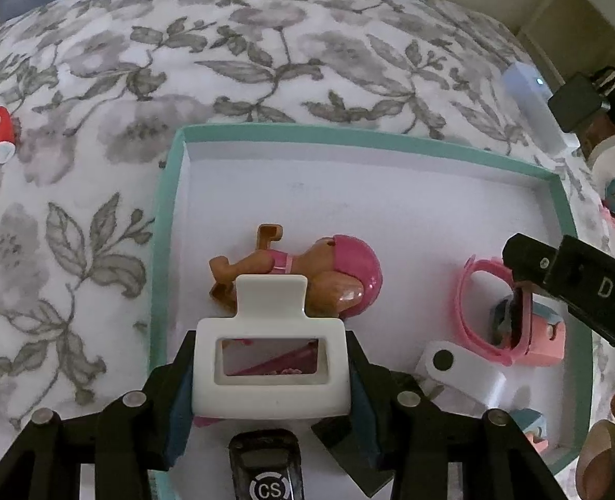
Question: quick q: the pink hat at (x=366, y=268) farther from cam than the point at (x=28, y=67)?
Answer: no

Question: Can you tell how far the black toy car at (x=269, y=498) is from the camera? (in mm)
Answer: 107 millimetres

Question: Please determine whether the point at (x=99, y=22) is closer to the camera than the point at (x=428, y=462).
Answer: no

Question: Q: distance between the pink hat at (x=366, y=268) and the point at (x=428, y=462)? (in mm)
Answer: 90 millimetres

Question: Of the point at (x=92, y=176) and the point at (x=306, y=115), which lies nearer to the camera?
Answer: the point at (x=92, y=176)

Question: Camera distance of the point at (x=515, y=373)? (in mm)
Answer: 177 millimetres

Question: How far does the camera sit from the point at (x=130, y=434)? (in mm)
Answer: 56 millimetres

